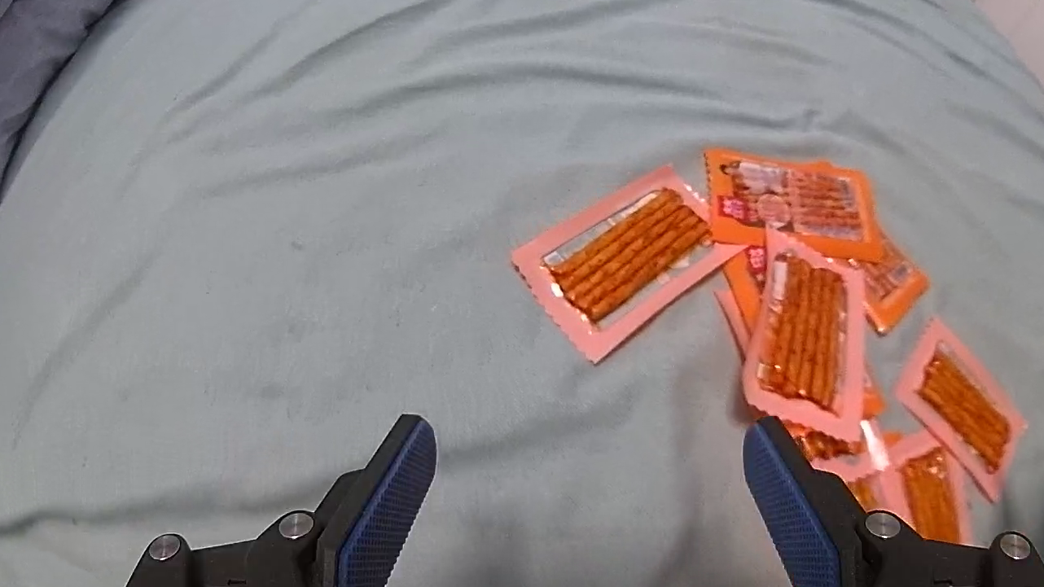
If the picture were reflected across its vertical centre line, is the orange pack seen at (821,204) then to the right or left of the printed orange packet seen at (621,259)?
left
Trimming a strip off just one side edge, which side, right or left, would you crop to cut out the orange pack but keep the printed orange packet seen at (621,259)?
right
